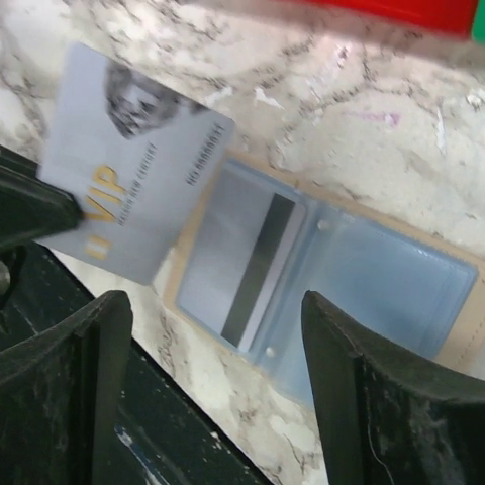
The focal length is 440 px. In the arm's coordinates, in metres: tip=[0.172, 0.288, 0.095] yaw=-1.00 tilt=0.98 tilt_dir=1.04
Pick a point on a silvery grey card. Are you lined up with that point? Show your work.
Silvery grey card: at (139, 140)
Spot straight below the gripper: (313, 277)
Offset right in the image: about -0.013 m
Offset up in the image: about 0.052 m
Image right, in the arm's axes = (cos(yaw), sin(yaw)) = (cos(-1.00), sin(-1.00)) = (0.540, -0.841)
Image up, in the arm's axes = (-sin(yaw), cos(yaw)) = (0.841, 0.540)
Move = offset right * image right + offset up * image up = -0.013 * (0.540, -0.841) + 0.052 * (0.841, 0.540) = (0.037, 0.039) m
New position = tip + move = (0.172, 0.288) + (0.037, 0.039) = (0.209, 0.327) m
Length of the move = sqrt(0.037^2 + 0.039^2) = 0.054 m
Lined up (within 0.02 m)? 0.054 >= 0.02, so no
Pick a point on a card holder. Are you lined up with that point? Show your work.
Card holder: at (279, 239)
Spot straight below the gripper: (313, 277)
Offset right in the image: about -0.018 m
Offset up in the image: about 0.019 m
Image right, in the arm's axes = (cos(yaw), sin(yaw)) = (cos(-1.00), sin(-1.00)) = (0.540, -0.841)
Image up, in the arm's axes = (-sin(yaw), cos(yaw)) = (0.841, 0.540)
Move = offset right * image right + offset up * image up = -0.018 * (0.540, -0.841) + 0.019 * (0.841, 0.540) = (0.006, 0.025) m
New position = tip + move = (0.172, 0.288) + (0.006, 0.025) = (0.178, 0.313) m
Length of the move = sqrt(0.006^2 + 0.025^2) = 0.026 m
Lined up (within 0.02 m)? 0.026 >= 0.02, so no
